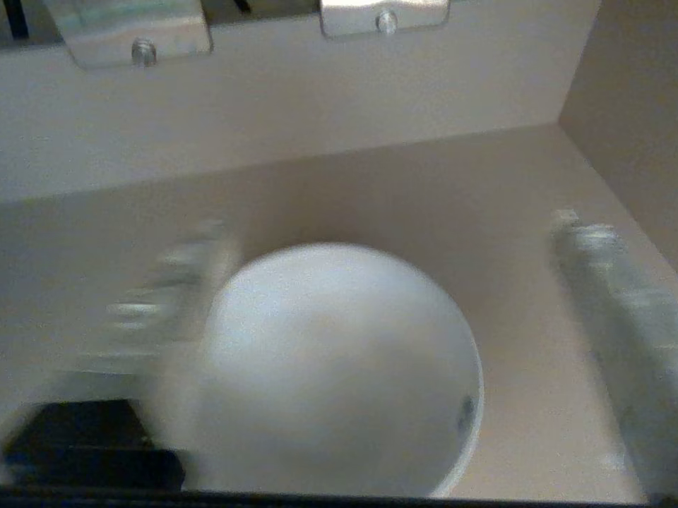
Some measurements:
Depth estimate for the point at (x=512, y=484), please.
(a) 2.0 cm (b) 9.4 cm (c) 4.4 cm (d) 20.4 cm
(d)
Nearer to camera: the point at (x=32, y=390), or the point at (x=549, y=131)?
(a) the point at (x=549, y=131) (b) the point at (x=32, y=390)
(b)
If I'm looking through this camera, how far away is the point at (x=426, y=147)?
(a) 34.4 cm (b) 71.9 cm (c) 16.4 cm
(a)
Please compute the straight-line distance between the point at (x=549, y=131) and the point at (x=512, y=484).
(a) 120.8 cm (b) 43.8 cm (c) 26.3 cm (d) 72.7 cm
(c)
Distance of the point at (x=255, y=144) from the lens?
(a) 15.5 cm (b) 32.7 cm
(b)
Is the separation between the point at (x=506, y=216) and the camera under 20 cm?
(a) Yes (b) No
(b)
